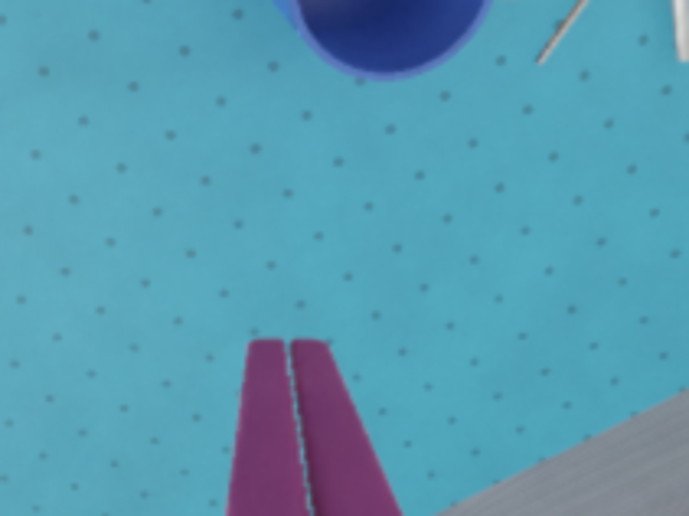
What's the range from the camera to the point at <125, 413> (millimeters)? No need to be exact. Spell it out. Three hundred seventy-eight millimetres.
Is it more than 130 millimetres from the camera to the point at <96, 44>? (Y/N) Y.
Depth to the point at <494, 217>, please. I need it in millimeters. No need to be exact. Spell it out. Three hundred fifty-nine millimetres.
